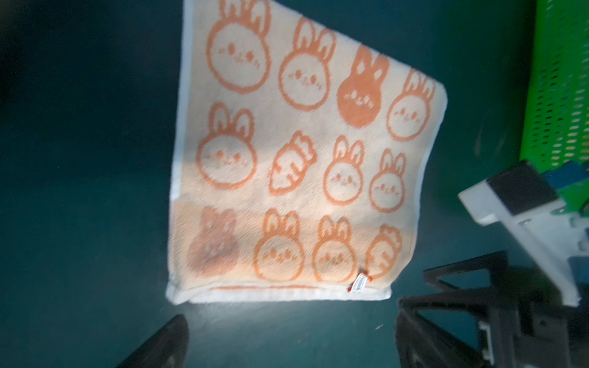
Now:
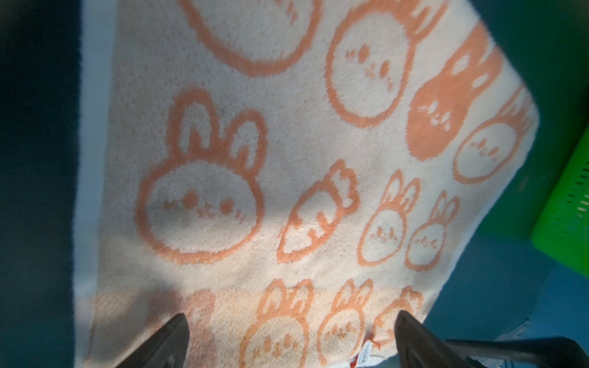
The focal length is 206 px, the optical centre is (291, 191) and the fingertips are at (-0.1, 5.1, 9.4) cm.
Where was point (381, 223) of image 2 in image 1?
[339, 171]
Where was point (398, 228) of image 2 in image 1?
[355, 176]
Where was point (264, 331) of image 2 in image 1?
[270, 243]
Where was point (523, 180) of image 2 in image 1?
[477, 143]
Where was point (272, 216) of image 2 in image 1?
[262, 163]
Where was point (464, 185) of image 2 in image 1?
[403, 143]
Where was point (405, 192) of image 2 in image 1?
[352, 149]
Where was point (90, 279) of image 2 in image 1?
[177, 193]
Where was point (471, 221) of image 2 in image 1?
[418, 168]
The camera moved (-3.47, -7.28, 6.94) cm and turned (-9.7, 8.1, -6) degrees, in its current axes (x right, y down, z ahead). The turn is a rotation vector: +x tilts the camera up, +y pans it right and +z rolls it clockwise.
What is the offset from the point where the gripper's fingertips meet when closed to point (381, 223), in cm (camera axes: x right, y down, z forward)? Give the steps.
Same point in image 1: (339, 171)
Lens distortion: small
Corrected for the turn = (339, 171) rotated by (9.7, -8.1, 6) degrees = (314, 139)
Shift in y = 139 - 223 = -84 px
Pixels from centre = 139 - 191 = -52 px
Depth = (focal length · move down - pixels from centre · move ahead) / shift = (206 · (-7.28) - (-52) · 6.94) / (-84) = (-1499.68 - (-360.88)) / (-84) = -1138.8 / (-84) = 13.6 cm
Right of the camera = (x - centre x) · depth / focal length = (381 - 291) · 13.6 / 206 = 5.9 cm
Down from the camera = (y - centre y) · depth / focal length = (223 - 191) · 13.6 / 206 = 2.1 cm
Offset = (right, down, depth) - fingertips = (5.9, 2.1, 13.6) - (-0.1, 5.1, 9.4) = (6.0, -3.0, 4.2) cm
If I closed now, would that point be between the fingertips? no
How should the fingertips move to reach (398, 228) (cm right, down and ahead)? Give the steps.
Same point in image 1: (355, 176)
Lens distortion: small
Corrected for the turn = (355, 176) rotated by (9.7, -8.1, 6) degrees = (328, 147)
Shift in y = 147 - 228 = -81 px
Pixels from centre = 147 - 191 = -44 px
Depth = (focal length · move down - pixels from centre · move ahead) / shift = (206 · (-7.28) - (-44) · 6.94) / (-81) = (-1499.68 - (-305.36)) / (-81) = -1194.32 / (-81) = 14.7 cm
Right of the camera ≈ 7.6 cm
Down from the camera ≈ 2.5 cm
Offset = (right, down, depth) - fingertips = (7.6, 2.5, 14.7) - (-0.1, 5.1, 9.4) = (7.7, -2.6, 5.3) cm
If I closed now, would that point be between the fingertips? no
